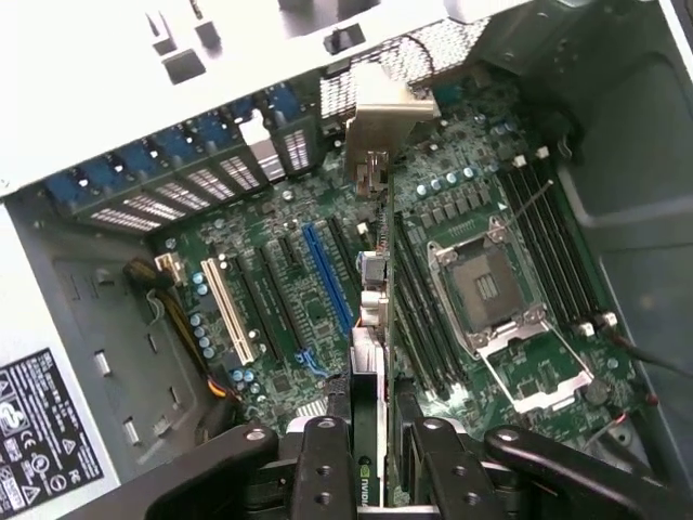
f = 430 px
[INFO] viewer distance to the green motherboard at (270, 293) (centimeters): 33.9
